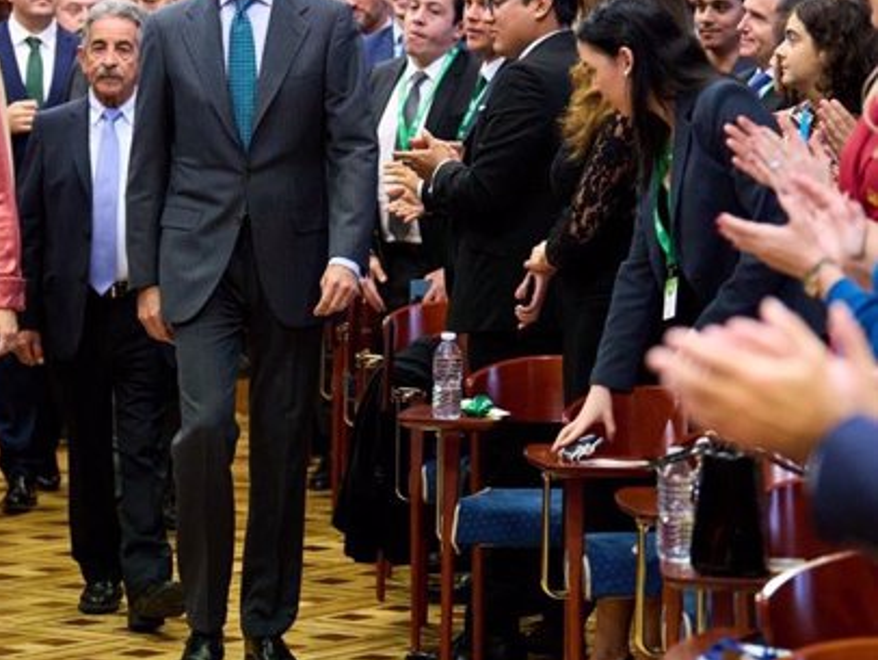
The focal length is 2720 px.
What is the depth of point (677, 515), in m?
5.180
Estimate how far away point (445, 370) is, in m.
7.277
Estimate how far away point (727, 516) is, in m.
4.895
